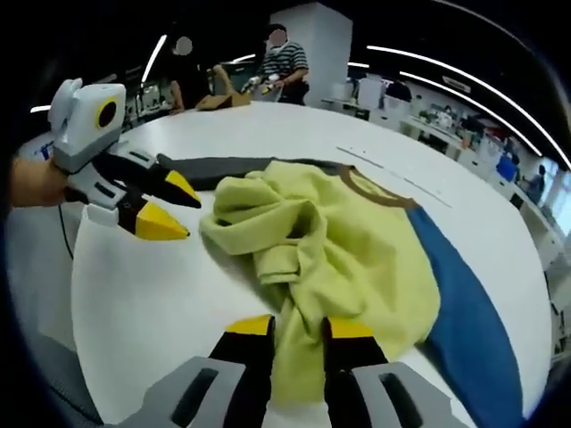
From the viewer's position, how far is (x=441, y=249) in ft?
0.617

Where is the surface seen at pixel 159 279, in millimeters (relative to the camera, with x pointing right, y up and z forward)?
(-126, -46, 138)

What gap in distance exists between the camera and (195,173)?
279mm

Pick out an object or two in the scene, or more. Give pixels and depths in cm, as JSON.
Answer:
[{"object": "garment", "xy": [339, 250], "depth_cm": 16.1}]

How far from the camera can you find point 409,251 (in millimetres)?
181

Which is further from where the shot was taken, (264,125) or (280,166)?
(264,125)

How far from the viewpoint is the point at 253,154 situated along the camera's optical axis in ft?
1.143

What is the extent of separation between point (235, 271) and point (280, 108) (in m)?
1.047

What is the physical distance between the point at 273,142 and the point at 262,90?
132.4cm

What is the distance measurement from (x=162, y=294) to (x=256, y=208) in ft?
0.376

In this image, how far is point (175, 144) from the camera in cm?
42.0

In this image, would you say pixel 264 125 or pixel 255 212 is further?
pixel 264 125

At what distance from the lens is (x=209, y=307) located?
129mm

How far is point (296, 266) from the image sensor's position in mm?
123

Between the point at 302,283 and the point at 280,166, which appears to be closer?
the point at 302,283

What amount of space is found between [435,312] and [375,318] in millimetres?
70

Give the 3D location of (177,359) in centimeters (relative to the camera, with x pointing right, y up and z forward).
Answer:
(-8.4, -9.3, 9.2)

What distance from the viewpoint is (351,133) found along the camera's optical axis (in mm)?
565
